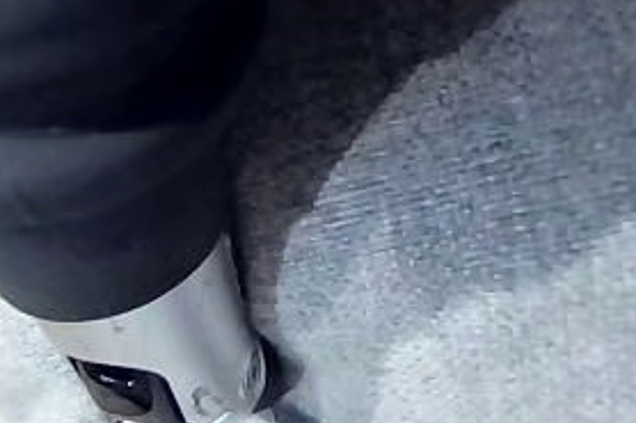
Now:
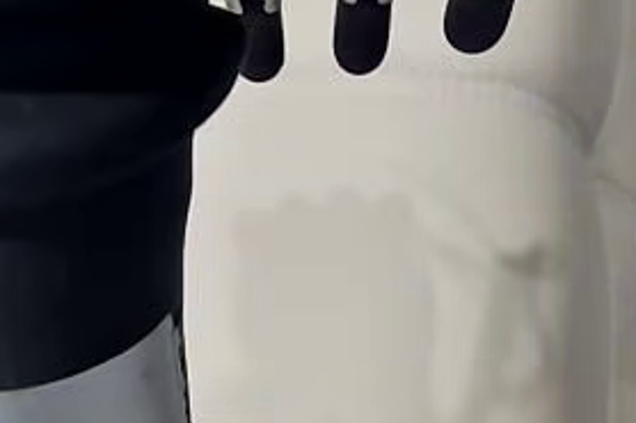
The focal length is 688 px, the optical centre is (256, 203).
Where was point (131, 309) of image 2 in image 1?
on the gripper
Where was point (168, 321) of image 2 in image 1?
on the gripper
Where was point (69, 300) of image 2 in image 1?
on the gripper
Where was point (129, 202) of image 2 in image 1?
on the gripper
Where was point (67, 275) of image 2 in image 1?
on the gripper
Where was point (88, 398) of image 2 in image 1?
on the gripper
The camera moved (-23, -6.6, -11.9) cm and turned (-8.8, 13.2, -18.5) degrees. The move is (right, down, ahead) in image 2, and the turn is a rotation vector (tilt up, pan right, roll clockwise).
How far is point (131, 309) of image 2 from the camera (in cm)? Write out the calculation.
Match in image 1: it moves with the camera, so can't triangulate
Estimated depth: about 6.8 cm
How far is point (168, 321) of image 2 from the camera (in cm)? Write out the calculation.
Match in image 1: it moves with the camera, so can't triangulate
Estimated depth: about 7.3 cm
